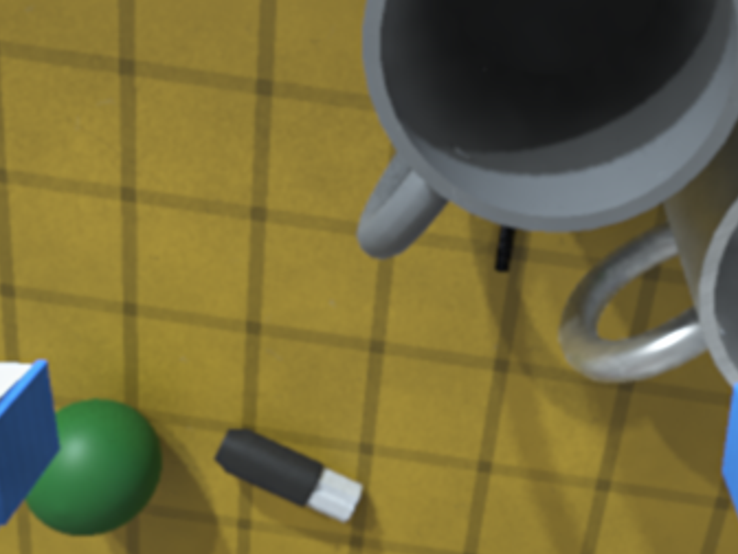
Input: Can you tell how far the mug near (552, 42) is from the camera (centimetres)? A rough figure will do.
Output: About 25 cm
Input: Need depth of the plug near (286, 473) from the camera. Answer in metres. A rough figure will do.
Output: About 0.32 m
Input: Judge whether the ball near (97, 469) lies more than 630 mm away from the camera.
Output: No
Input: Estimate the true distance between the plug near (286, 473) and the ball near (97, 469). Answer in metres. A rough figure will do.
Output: About 0.06 m
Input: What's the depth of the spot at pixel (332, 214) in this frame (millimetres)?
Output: About 287 mm
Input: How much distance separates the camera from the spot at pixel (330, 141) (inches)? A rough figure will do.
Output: About 11 in
